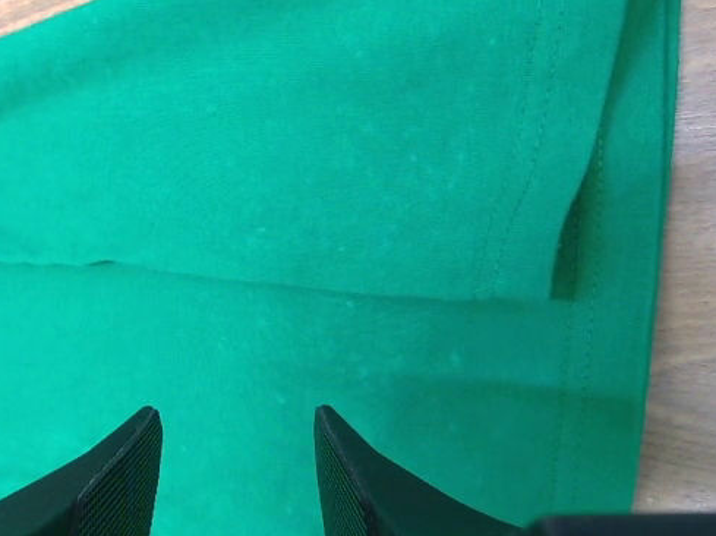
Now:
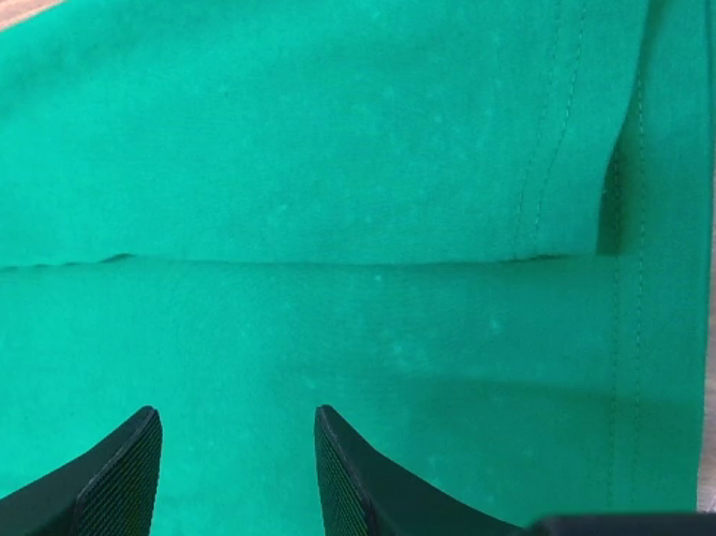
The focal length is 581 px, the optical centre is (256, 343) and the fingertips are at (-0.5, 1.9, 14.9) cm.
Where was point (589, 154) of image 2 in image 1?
[548, 208]
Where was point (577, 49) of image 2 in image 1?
[544, 105]
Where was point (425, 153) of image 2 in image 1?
[398, 189]
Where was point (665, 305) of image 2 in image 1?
[613, 351]
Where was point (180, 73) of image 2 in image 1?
[170, 90]
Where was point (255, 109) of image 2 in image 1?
[241, 131]
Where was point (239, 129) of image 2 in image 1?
[224, 149]
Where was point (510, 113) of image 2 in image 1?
[480, 159]
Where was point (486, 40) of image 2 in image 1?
[461, 88]
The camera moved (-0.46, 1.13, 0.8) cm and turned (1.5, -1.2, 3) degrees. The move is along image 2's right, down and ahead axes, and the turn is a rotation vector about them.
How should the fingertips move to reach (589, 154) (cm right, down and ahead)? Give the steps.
Match in image 1: (548, 208)
Lens distortion: small
Corrected for the turn = (548, 208) rotated by (-1.5, 1.2, -3) degrees = (554, 207)
Parallax in y = 207 − 154 = 53 px
Pixels from centre = 207 − 343 = -136 px
Depth = (focal length × move down − pixels from centre × move ahead) / parallax = (581 × 1.13 − (-136) × 0.8) / 53 = (656.53 − (-108.8)) / 53 = 765.33 / 53 = 14.4 cm
Right of the camera = (x − centre x) × depth / focal length = (589 − 256) × 14.4 / 581 = 8.3 cm
Down from the camera = (y − centre y) × depth / focal length = (154 − 343) × 14.4 / 581 = -4.7 cm
From the fingertips = (right, down, depth) − fingertips = (8.3, -4.7, 14.4) − (-0.5, 1.9, 14.9) = (8.8, -6.6, -0.5) cm
If I closed now, would that point be between the fingertips? no
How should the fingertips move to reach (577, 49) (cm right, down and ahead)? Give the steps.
Match in image 1: (544, 105)
Lens distortion: small
Corrected for the turn = (544, 105) rotated by (-1.5, 1.2, -3) degrees = (544, 105)
Parallax in y = 105 − 49 = 56 px
Pixels from centre = 105 − 343 = -238 px
Depth = (focal length × move down − pixels from centre × move ahead) / parallax = (581 × 1.13 − (-238) × 0.8) / 56 = (656.53 − (-190.4)) / 56 = 846.93 / 56 = 15.1 cm
Right of the camera ≈ 8.5 cm
Down from the camera ≈ -7.8 cm
From the fingertips = (right, down, depth) − fingertips = (8.5, -7.8, 15.1) − (-0.5, 1.9, 14.9) = (9.0, -9.7, 0.2) cm
If I closed now, would that point be between the fingertips? no
